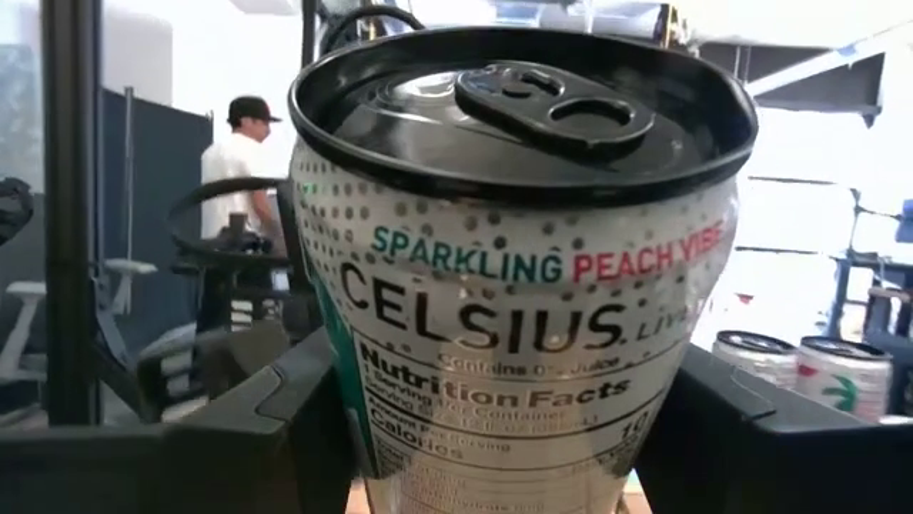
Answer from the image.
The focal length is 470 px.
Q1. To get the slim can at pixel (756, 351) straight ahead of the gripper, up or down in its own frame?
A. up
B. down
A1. B. down

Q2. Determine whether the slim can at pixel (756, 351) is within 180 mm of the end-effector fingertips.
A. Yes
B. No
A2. B. No

